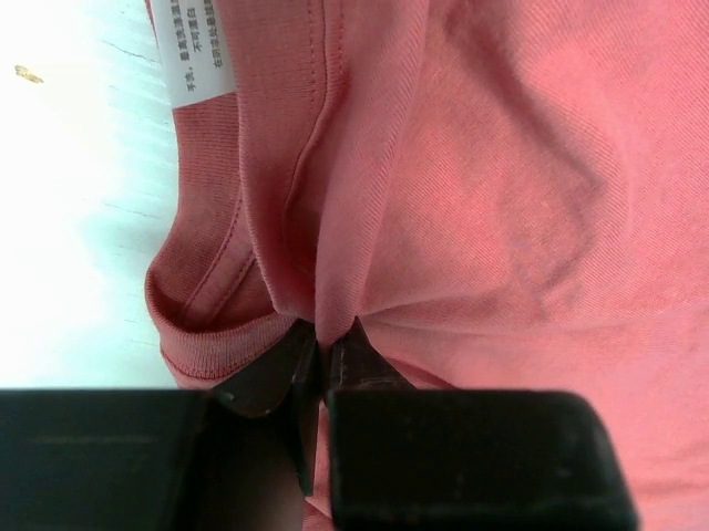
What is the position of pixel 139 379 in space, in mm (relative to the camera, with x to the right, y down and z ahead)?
(-79, 42, 166)

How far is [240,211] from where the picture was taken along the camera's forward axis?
122mm

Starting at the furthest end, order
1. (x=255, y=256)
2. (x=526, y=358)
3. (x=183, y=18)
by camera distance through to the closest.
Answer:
(x=526, y=358)
(x=255, y=256)
(x=183, y=18)

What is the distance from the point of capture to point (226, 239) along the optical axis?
0.126m

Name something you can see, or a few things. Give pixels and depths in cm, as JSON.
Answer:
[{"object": "white care label", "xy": [194, 50], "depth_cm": 10.0}]

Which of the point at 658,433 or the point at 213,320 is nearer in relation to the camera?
the point at 213,320

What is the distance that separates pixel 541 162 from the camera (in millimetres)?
119

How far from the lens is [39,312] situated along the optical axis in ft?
0.475

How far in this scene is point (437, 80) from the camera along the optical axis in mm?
108

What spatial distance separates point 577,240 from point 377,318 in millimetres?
66

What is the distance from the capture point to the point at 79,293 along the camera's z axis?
14.2 cm

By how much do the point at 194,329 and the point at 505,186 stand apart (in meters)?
0.105

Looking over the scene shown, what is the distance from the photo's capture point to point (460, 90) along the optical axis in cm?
11.0

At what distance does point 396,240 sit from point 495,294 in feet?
0.129

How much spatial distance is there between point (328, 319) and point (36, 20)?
0.325 feet

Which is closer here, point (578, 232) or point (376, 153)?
point (376, 153)

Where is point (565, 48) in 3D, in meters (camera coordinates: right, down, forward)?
(0.052, -0.053, 0.102)

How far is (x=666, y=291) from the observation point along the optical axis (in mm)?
146
